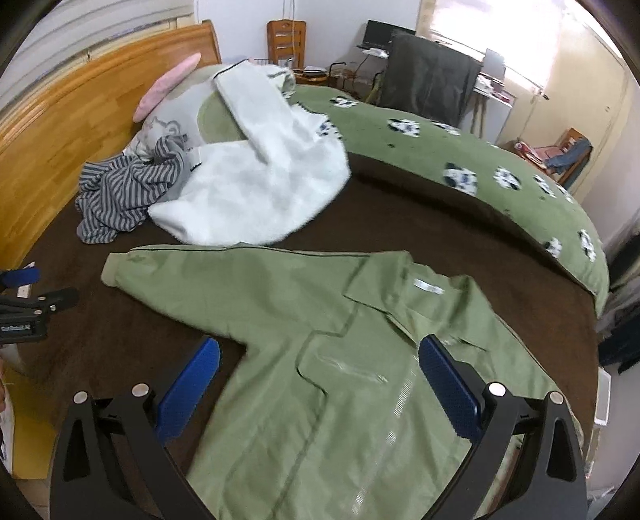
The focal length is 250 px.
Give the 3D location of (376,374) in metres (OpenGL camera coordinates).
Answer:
(0.096, -0.193, -0.383)

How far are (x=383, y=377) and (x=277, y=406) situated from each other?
0.181m

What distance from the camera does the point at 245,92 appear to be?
0.567 m

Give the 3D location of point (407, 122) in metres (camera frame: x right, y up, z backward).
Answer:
(0.264, 0.418, -0.641)

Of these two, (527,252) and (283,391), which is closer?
(283,391)

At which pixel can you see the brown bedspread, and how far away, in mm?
(380, 208), 624 mm

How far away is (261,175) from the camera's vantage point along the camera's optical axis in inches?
22.83

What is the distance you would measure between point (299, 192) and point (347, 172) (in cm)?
14.3

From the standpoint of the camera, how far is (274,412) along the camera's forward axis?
32.9 cm

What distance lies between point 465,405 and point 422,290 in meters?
0.443

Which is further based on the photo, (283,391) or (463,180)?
(463,180)

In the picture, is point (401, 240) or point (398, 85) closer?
point (401, 240)

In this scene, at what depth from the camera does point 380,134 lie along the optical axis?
24.26 inches

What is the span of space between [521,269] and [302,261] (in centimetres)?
62.0

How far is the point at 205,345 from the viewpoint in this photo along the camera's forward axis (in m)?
0.095

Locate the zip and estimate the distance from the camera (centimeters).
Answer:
[395,408], 34.7 centimeters

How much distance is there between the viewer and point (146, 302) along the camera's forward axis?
39.8 cm

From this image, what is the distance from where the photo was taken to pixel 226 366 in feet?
1.219

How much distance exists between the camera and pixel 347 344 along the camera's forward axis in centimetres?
41.2

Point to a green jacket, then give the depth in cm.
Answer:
[319, 320], 43.1 cm
